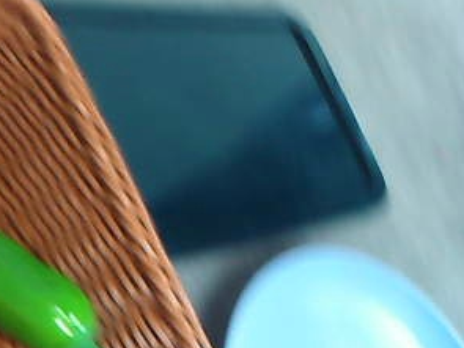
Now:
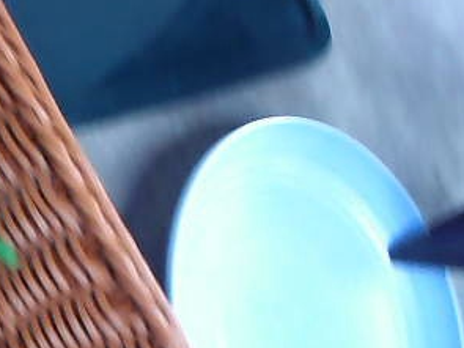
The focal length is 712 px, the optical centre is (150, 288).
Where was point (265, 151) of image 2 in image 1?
[326, 288]
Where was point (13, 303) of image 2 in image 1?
out of view
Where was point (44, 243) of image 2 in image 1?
out of view
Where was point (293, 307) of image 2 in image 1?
out of view
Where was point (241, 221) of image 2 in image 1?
out of view
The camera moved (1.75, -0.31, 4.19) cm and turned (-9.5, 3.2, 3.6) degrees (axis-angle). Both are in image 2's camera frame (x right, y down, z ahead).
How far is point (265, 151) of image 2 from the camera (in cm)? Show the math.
Same point in image 1: (326, 288)
Lens distortion: small
Corrected for the turn = (326, 288) rotated by (9.5, -3.2, -3.6) degrees = (283, 160)
Disparity in x = 283 - 265 = 18 px
Pixels from centre = 283 - 150 = 133 px
Depth = (focal length * move right - pixels from centre * move ahead) / disparity = (712 * 1.75 - 133 * 4.19) / 18 = (1246 - 557.27) / 18 = 688.73 / 18 = 38.3 cm
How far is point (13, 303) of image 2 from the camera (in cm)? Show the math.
Same point in image 1: out of view, so can't triangulate
Depth: about 25.5 cm
